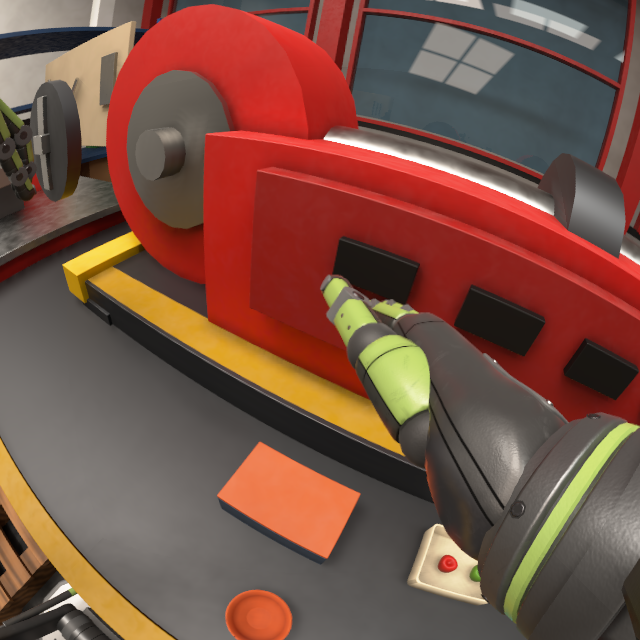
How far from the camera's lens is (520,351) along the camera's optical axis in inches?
14.46

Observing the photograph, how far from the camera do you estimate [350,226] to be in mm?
412

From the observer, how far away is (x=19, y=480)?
0.380 meters

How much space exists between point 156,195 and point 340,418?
69.5cm

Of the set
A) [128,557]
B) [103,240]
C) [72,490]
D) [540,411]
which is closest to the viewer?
[540,411]

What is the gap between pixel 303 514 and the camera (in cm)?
44.5

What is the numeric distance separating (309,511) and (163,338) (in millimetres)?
484

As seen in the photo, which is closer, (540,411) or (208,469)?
(540,411)

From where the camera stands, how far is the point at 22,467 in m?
0.414

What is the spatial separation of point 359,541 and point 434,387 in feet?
1.743

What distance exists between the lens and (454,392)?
0.277 feet

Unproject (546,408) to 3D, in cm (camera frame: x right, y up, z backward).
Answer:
(6.1, -2.4, -6.9)

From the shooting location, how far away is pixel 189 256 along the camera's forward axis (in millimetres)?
798

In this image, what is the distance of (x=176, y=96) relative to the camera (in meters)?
0.541

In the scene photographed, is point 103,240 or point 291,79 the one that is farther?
point 103,240

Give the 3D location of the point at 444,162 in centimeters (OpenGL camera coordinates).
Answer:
(22.1, 28.0, -49.7)

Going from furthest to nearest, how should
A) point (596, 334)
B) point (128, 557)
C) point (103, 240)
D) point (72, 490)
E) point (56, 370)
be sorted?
point (103, 240), point (56, 370), point (72, 490), point (128, 557), point (596, 334)

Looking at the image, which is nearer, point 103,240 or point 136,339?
point 136,339

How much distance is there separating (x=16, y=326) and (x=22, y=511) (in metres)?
0.639

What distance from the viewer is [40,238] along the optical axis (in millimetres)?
938

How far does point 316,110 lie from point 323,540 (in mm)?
732

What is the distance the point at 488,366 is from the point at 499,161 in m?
3.218

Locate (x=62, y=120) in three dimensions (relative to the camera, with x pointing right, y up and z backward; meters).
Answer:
(-0.445, 0.345, -0.354)
